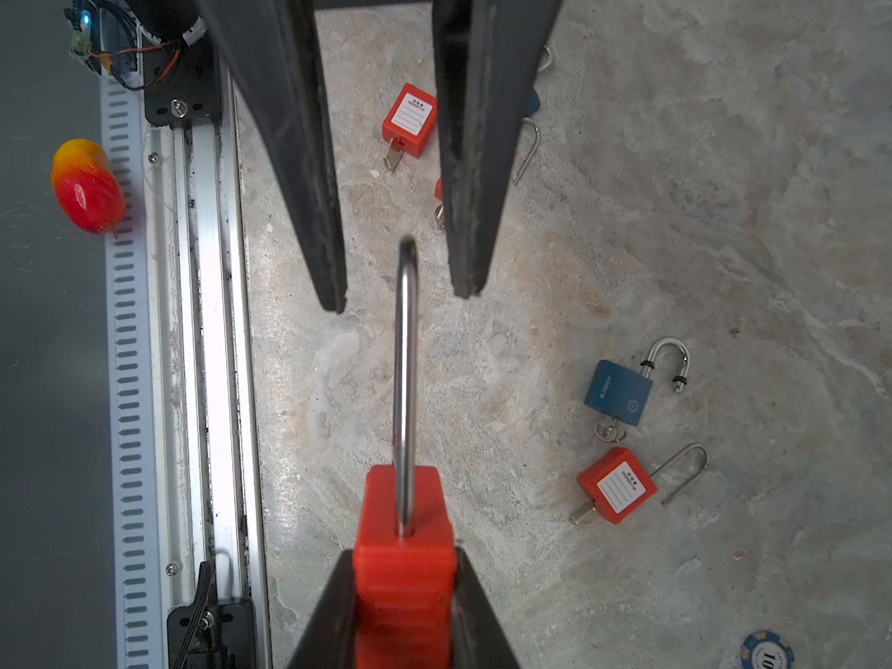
From this camera angle, which side of the red padlock at (x=409, y=123) should you avoid searching to find the blue-bodied padlock at (x=618, y=393): left or right?
left

To switch this shot from landscape to portrait, suppose you rotate it a quarter turn to the right, clockwise. Would the blue-bodied padlock at (x=618, y=393) then sit above or below the red padlock at (x=409, y=123)?
below

